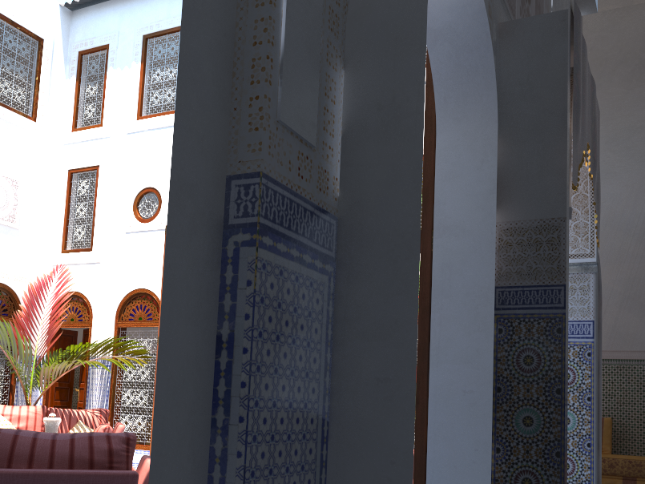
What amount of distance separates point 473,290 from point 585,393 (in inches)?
75.4

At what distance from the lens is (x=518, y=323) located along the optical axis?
8.85 feet

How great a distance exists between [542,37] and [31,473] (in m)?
2.51

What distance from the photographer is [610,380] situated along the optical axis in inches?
284

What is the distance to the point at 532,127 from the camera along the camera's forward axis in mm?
2855

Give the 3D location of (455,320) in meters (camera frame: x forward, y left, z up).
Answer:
(1.98, -0.38, -0.22)

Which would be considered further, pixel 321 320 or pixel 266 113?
pixel 321 320

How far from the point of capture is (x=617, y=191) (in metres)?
7.64

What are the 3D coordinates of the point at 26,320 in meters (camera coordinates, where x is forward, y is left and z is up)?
(6.57, 2.80, -0.75)

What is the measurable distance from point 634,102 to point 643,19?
3.04 ft

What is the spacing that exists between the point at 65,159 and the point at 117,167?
808 millimetres

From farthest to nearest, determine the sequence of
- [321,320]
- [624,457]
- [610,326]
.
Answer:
[610,326] > [624,457] > [321,320]

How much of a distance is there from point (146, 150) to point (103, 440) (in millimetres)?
5590

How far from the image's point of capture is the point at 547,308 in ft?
8.73

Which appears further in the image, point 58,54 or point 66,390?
point 58,54

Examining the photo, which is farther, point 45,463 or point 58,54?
point 58,54

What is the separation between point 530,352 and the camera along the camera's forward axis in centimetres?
265

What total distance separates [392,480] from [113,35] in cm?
787

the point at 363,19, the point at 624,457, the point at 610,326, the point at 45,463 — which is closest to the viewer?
the point at 363,19

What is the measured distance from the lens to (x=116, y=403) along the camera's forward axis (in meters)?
7.19

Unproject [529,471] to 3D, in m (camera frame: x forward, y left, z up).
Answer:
(2.55, -0.77, -0.85)

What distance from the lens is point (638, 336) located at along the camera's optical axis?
7195mm

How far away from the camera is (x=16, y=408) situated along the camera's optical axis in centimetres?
604
